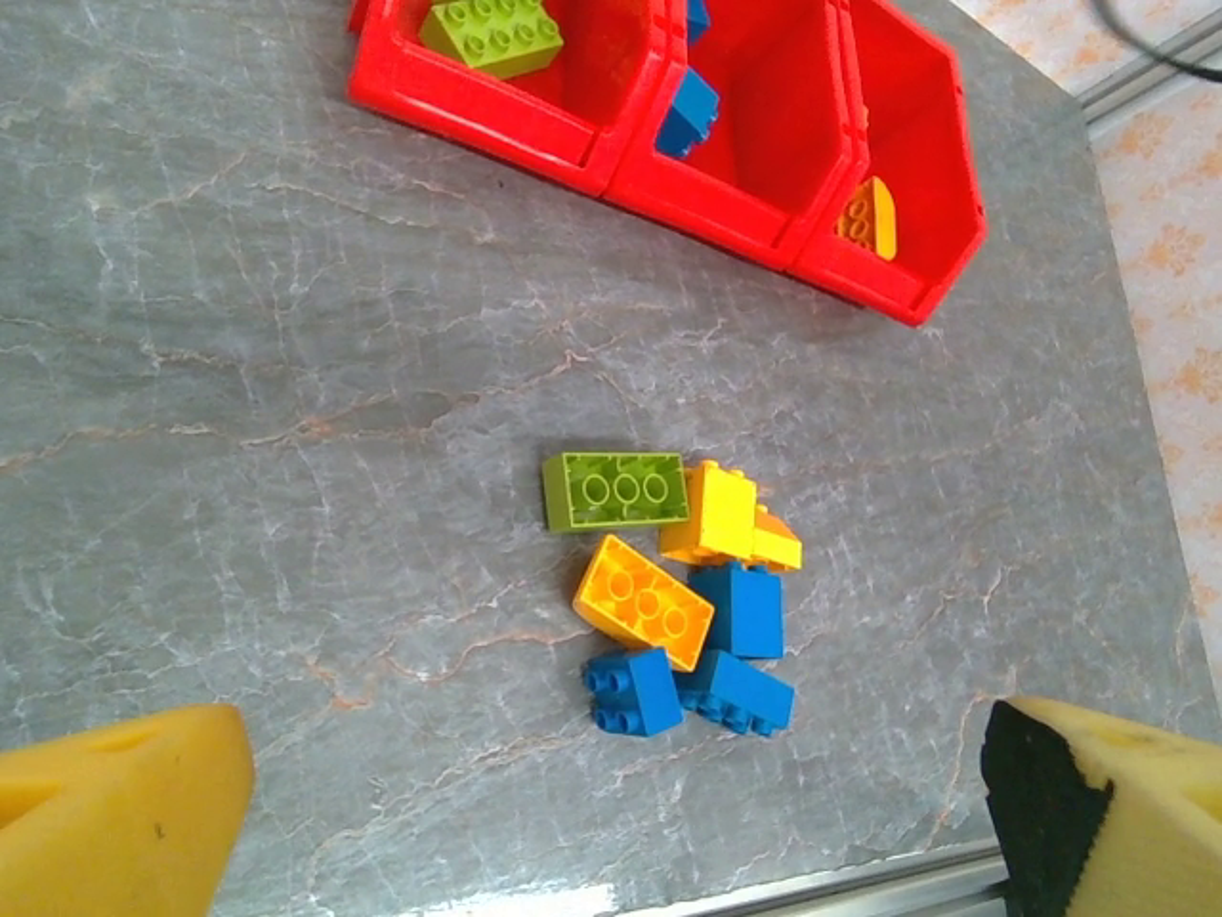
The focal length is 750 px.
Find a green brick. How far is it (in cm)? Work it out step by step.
Pixel: (592, 488)
Endpoints: (613, 453), (618, 526)
Size in pixels = √((618 - 613)² + (526 - 453)²) = 73 px
True size ≈ 3.2 cm
Depth = focal length · true size / size in pixels = 750 · 3.2 / 73 = 32.9 cm
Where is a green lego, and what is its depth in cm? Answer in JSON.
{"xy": [506, 39], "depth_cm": 35.2}
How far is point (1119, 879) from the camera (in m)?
0.07
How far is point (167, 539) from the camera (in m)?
0.25
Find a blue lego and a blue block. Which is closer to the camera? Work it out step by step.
Blue lego: pixel (749, 621), depth ≈ 33.7 cm
Blue block: pixel (634, 692), depth ≈ 29.7 cm
Depths: 29.7 < 33.7
Closer: blue block
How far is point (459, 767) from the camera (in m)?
0.28
